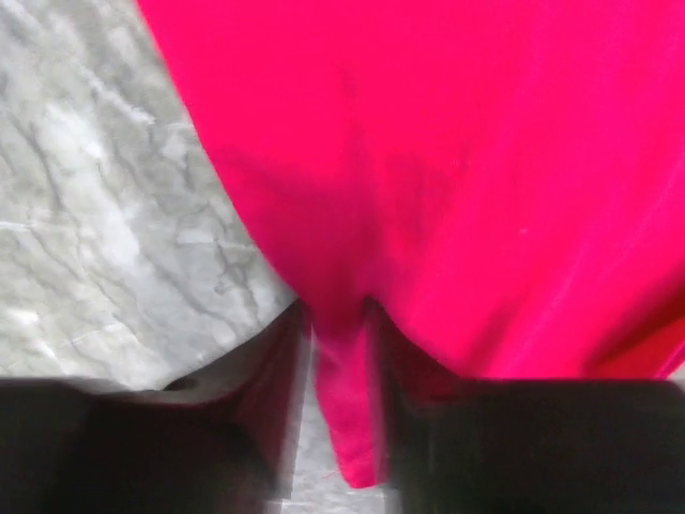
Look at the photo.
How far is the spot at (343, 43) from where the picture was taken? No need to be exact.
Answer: Depth: 4 inches.
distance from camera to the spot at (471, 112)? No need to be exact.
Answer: It's roughly 5 inches from the lens.
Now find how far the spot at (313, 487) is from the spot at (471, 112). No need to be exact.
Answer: Best guess: 8 inches.
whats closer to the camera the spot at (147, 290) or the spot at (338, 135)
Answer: The spot at (338, 135), it seems.
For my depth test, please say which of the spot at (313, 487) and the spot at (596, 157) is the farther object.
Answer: The spot at (313, 487) is farther.
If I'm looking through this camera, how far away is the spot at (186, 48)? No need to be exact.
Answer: Roughly 4 inches.
